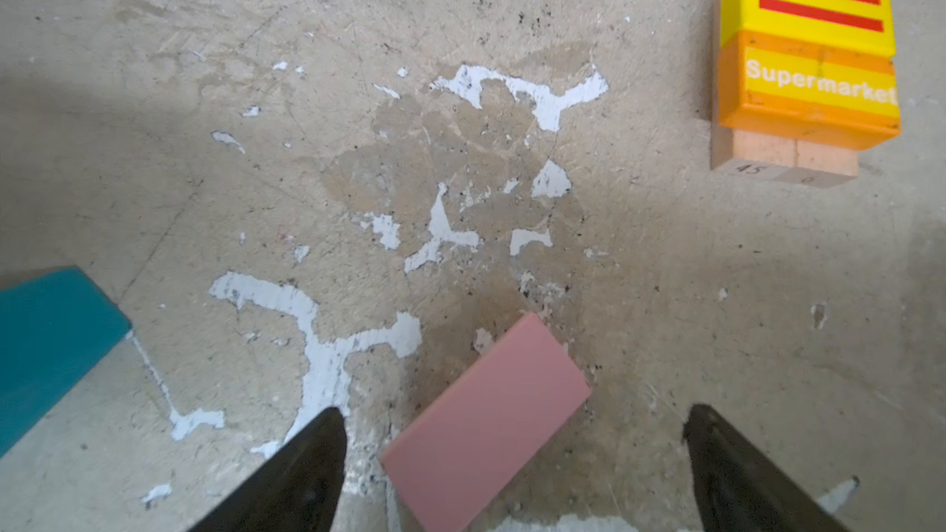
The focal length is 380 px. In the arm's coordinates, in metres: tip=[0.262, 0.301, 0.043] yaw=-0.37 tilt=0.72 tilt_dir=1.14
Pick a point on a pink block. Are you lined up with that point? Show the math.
Pink block: at (484, 427)
Where the gripper would land if it went straight down: (508, 417)
Gap right in the image ~ -0.007 m
Gap up in the image ~ -0.003 m
Image right, in the arm's axes = (cos(yaw), sin(yaw)) = (cos(-0.37), sin(-0.37)) = (0.932, -0.362)
Image up, in the arm's axes = (-sin(yaw), cos(yaw)) = (0.362, 0.932)
Move = gap right * image right + gap up * image up = -0.007 * (0.932, -0.362) + (-0.003) * (0.362, 0.932) = (-0.008, 0.000) m
Target = tip + move = (0.262, 0.301) + (-0.008, 0.000) = (0.254, 0.301) m
Distance to move = sqrt((-0.008)**2 + 0.000**2) = 0.008 m
Lined up (within 0.02 m)? 0.008 < 0.02, so yes
